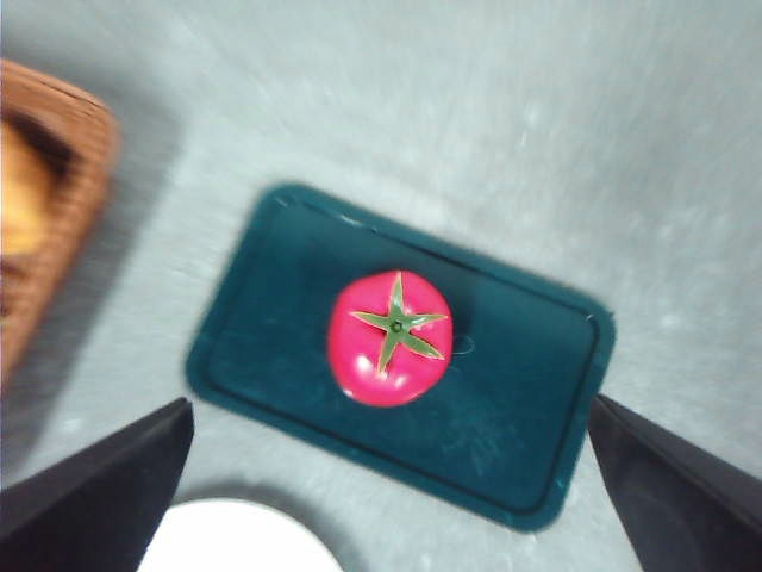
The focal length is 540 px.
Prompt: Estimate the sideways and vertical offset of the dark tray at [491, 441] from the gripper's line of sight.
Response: 66 millimeters right, 155 millimeters down

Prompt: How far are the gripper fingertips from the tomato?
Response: about 181 millimeters

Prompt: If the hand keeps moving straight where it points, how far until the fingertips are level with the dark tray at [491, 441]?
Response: about 191 millimeters

